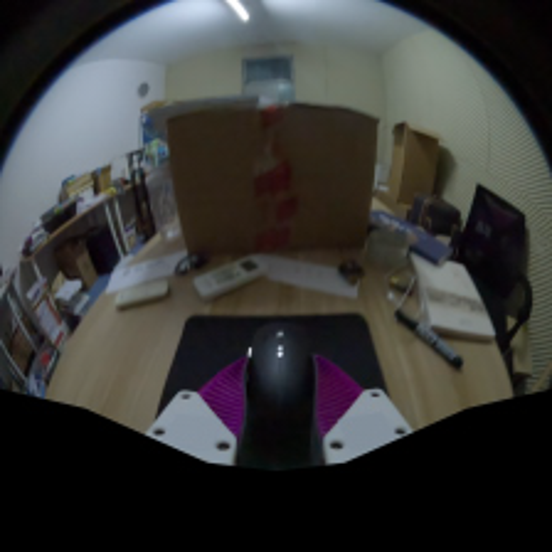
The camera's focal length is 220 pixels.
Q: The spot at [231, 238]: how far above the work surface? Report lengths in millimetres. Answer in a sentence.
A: It's 39 mm up.
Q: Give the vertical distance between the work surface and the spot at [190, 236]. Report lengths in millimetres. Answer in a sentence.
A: It's 51 mm up.
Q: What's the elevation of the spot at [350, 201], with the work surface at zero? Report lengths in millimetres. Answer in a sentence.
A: It's 113 mm up.
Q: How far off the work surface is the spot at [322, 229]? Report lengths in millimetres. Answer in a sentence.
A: It's 49 mm up.
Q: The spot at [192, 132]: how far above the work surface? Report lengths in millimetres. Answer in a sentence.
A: Its height is 264 mm.
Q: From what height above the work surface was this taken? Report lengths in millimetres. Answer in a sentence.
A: It's 232 mm up.
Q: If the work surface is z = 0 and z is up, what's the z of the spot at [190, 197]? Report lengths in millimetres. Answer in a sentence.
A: It's 136 mm up.
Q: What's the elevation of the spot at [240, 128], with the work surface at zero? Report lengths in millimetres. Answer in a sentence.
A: Its height is 259 mm.
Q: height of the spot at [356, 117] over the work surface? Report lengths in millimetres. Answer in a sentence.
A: Its height is 293 mm.
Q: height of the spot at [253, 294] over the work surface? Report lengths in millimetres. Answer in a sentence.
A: It's 0 mm up.
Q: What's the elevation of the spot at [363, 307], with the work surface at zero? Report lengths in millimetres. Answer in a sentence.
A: Its height is 0 mm.
